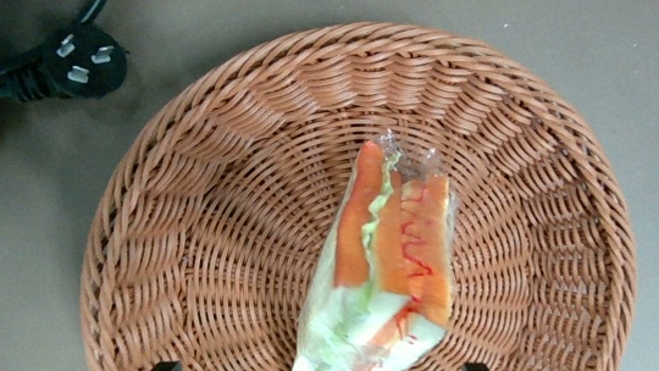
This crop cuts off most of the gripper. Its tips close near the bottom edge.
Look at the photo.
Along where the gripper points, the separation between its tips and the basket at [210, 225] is 11 cm.
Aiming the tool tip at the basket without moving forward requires 7 cm to the left and 3 cm up.
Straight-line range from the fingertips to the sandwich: 4 cm.
